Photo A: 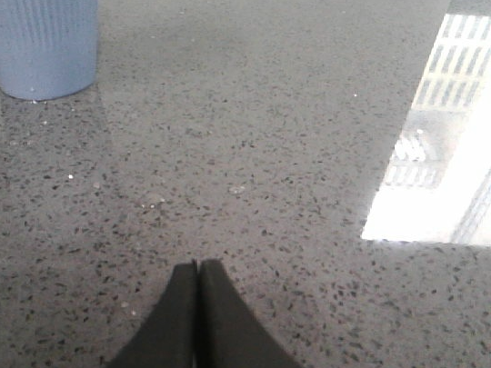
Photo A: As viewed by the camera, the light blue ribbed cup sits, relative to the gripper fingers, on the left.
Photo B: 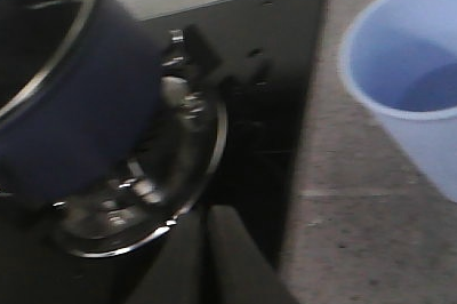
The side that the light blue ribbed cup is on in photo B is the right.
